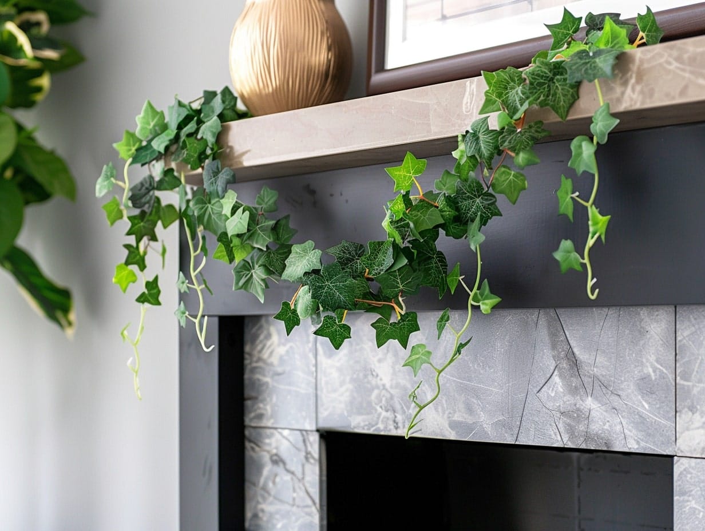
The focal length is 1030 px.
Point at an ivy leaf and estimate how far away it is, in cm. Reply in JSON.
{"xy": [551, 87], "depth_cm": 130.1}
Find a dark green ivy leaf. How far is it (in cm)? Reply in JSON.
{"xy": [591, 64], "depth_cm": 127.2}
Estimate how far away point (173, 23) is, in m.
1.987
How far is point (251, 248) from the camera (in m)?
1.557
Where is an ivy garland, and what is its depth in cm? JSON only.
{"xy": [400, 223], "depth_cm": 138.0}
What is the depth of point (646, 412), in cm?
143.9
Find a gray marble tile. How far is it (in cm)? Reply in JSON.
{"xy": [518, 380], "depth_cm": 153.9}
